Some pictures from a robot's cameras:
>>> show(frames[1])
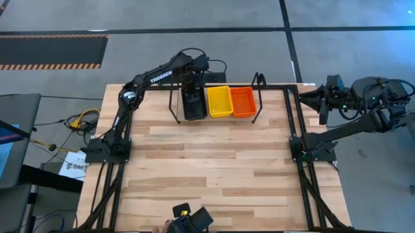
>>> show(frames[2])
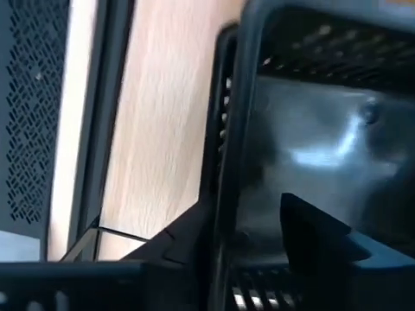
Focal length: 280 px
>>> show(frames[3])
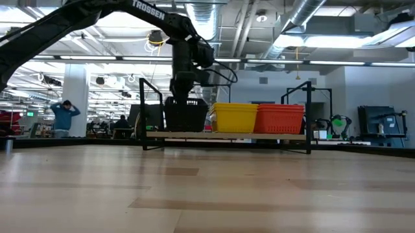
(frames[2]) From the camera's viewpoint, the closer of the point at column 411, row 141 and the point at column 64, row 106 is the point at column 411, row 141.
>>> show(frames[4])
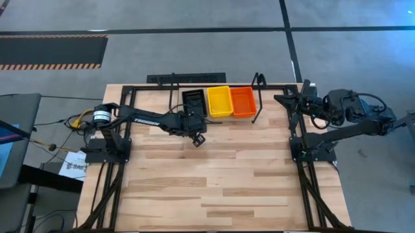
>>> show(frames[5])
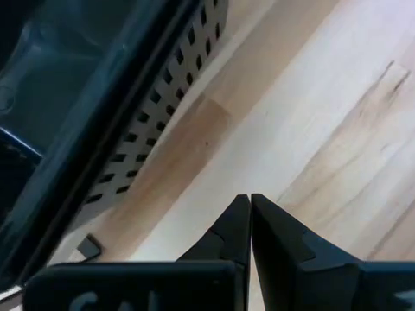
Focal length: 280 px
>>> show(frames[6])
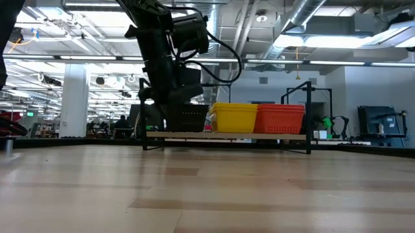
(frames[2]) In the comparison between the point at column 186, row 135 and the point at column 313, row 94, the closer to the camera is the point at column 313, row 94.
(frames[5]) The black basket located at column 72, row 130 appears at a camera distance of eight centimetres.
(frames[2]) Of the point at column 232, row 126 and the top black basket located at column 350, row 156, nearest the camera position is the point at column 232, row 126.
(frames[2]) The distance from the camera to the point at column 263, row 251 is fifteen centimetres.
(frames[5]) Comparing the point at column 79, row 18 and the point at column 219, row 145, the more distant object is the point at column 79, row 18.
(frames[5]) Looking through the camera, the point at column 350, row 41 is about fifteen centimetres away.
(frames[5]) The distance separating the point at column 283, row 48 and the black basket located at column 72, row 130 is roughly thirteen centimetres.
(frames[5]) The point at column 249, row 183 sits sixteen centimetres from the camera.
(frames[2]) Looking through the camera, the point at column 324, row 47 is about ten centimetres away.
